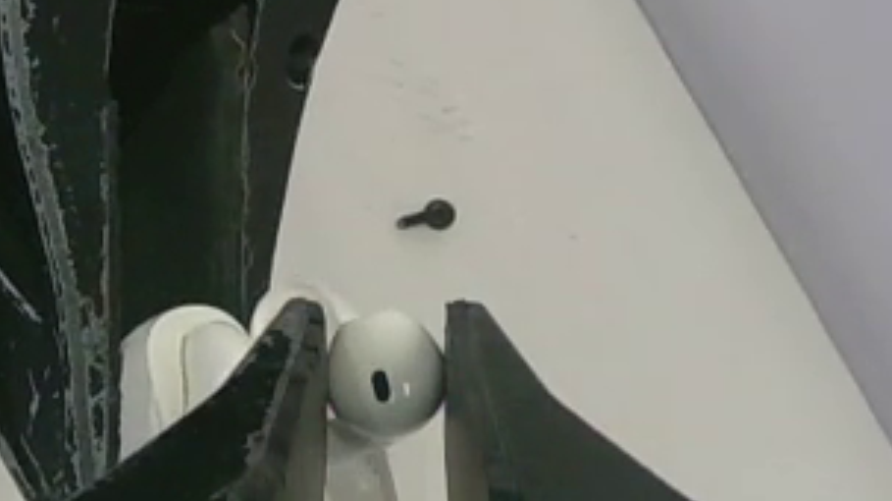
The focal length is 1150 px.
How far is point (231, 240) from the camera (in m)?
0.19
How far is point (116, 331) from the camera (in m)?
0.18
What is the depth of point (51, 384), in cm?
17.6
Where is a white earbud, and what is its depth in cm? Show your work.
Position in the image: (384, 361)
Edge pixels: (387, 313), (387, 443)
Apparent span = 443 − 313 = 130 px
Real span ≈ 1.6 cm
Depth = focal length × real span / apparent span = 1150 × 1.6 / 130 = 14.2 cm
